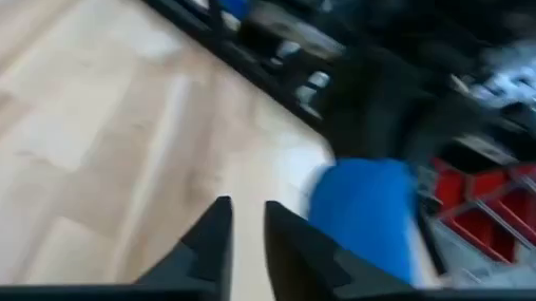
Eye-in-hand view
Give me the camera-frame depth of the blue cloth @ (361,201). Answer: 0.127 metres
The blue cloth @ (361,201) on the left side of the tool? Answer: no
